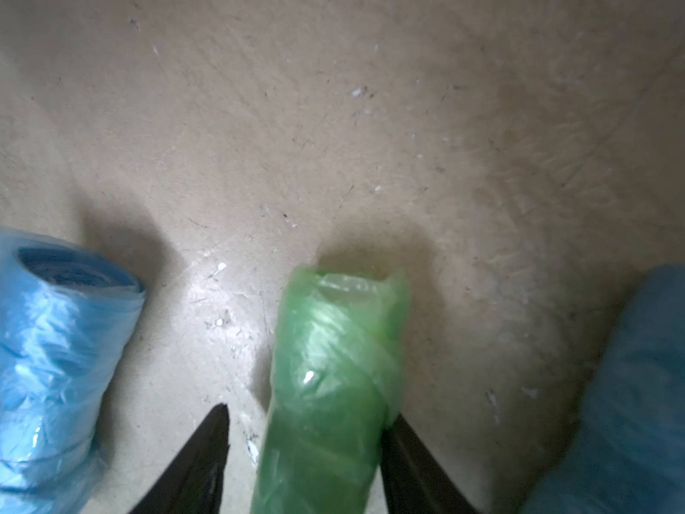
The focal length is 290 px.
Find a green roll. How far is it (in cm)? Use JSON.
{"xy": [341, 318], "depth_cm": 7.0}
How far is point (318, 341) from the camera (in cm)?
7.1
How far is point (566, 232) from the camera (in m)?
0.092
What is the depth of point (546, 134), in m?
0.091
